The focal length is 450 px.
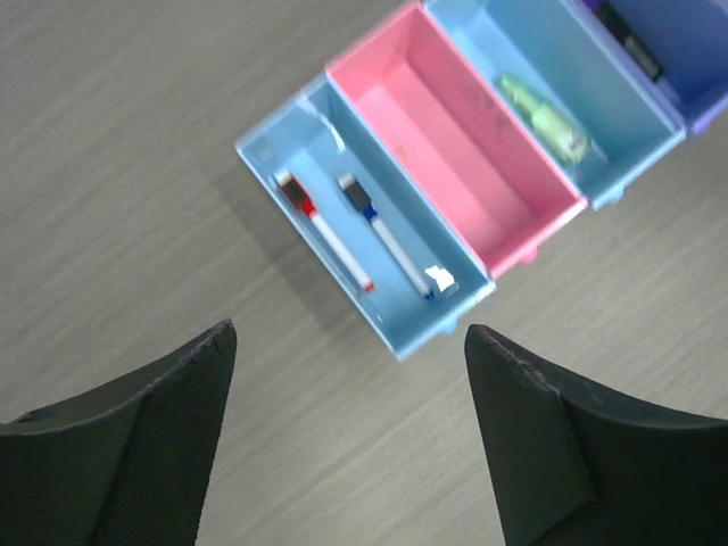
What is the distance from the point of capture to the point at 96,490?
67 millimetres

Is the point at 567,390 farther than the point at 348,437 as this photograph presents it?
No

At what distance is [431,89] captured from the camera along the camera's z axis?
1.123 feet

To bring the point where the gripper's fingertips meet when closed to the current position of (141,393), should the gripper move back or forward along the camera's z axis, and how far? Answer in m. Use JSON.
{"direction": "back", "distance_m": 0.063}

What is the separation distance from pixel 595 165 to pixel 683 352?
156mm

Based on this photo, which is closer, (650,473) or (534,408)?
(650,473)

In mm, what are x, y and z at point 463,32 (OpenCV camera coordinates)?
(76, -188, 343)

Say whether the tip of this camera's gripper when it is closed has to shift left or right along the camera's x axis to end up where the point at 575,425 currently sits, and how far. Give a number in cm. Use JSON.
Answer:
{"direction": "right", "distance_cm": 4.0}

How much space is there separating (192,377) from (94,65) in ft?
1.174

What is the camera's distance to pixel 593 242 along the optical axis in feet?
1.117

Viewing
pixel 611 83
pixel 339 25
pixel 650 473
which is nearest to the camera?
pixel 650 473

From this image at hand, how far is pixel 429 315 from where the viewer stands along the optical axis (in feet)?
1.047

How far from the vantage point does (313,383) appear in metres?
0.340

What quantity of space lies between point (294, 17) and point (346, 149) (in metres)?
0.117

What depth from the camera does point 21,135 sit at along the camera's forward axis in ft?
1.155

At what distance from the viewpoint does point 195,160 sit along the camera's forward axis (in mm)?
349

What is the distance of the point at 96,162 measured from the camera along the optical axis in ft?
1.149

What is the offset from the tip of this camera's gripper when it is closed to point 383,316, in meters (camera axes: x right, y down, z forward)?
(0.018, 0.013, 0.188)

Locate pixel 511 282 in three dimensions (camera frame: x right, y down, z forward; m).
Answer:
(0.112, 0.005, 0.340)

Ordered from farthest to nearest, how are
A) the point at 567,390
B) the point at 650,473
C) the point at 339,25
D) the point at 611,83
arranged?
the point at 339,25
the point at 611,83
the point at 567,390
the point at 650,473

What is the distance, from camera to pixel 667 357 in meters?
0.335

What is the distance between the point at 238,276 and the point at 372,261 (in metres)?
0.104

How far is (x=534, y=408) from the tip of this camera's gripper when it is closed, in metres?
0.068

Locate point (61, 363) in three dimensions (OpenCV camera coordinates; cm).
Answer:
(-23.6, 6.8, 34.4)

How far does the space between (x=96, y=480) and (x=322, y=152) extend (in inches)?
11.92
